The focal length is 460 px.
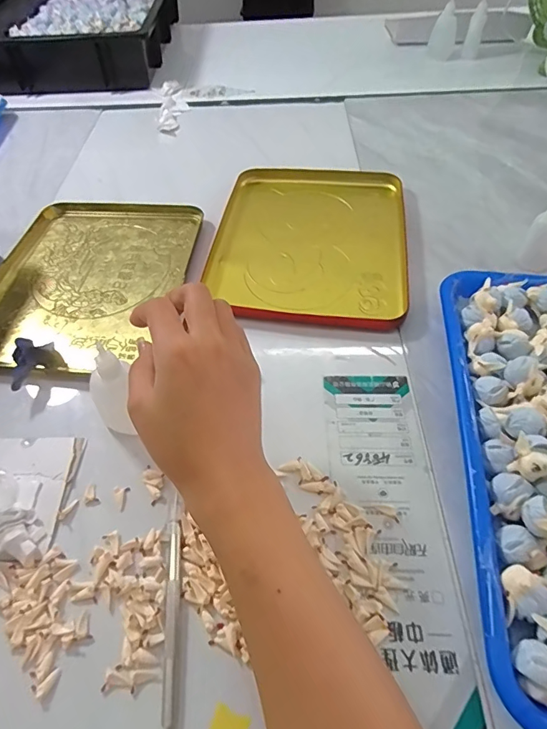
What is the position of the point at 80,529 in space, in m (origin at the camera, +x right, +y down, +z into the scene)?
(-0.135, 0.115, 0.321)

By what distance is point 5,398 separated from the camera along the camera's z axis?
0.383m

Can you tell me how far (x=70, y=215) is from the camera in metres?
0.538

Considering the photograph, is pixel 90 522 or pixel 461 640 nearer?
pixel 461 640

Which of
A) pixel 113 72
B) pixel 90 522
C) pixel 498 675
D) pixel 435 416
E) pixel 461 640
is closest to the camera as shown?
pixel 498 675

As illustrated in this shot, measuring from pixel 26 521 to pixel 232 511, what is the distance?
0.172 metres

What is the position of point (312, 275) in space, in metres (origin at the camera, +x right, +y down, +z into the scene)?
(0.041, -0.093, 0.473)

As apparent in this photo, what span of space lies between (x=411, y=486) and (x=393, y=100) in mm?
630

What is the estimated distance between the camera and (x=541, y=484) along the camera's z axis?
11.97 inches

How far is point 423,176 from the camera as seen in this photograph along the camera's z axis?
57.9 cm

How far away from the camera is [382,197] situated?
543 mm

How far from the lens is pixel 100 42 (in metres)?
0.697

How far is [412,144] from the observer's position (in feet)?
2.042

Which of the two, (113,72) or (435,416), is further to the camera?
(113,72)

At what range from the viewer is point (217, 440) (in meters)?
0.247

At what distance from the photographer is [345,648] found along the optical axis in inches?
8.75

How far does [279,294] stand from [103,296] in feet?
0.592

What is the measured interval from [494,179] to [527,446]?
416mm

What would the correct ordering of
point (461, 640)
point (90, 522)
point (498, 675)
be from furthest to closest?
point (90, 522) > point (461, 640) > point (498, 675)

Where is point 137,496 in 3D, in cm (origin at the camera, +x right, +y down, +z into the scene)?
(-9.9, 9.5, 33.4)

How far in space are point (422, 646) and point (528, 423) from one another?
0.152 meters

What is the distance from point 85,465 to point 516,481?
29.8cm

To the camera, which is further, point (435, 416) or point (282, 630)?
point (435, 416)
